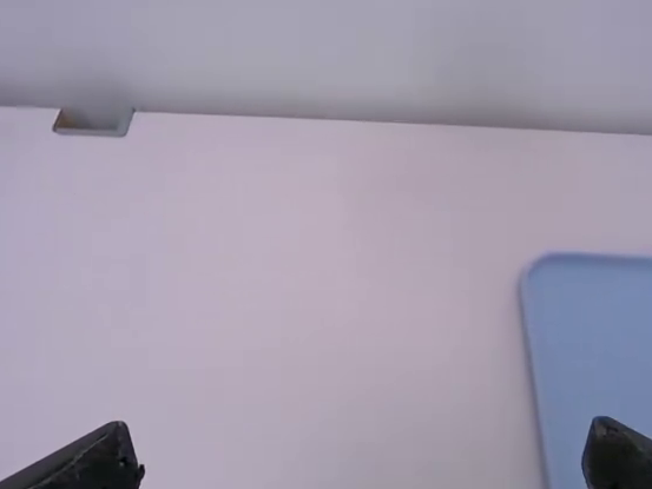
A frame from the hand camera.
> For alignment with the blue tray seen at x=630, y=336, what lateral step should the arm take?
19 cm to the right to line up with the blue tray seen at x=630, y=336.
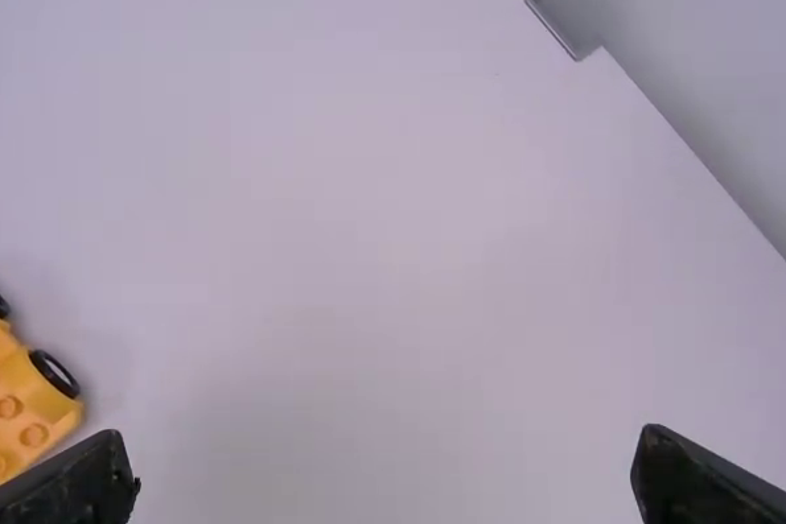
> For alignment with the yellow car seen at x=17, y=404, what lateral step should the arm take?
15 cm to the left to line up with the yellow car seen at x=17, y=404.
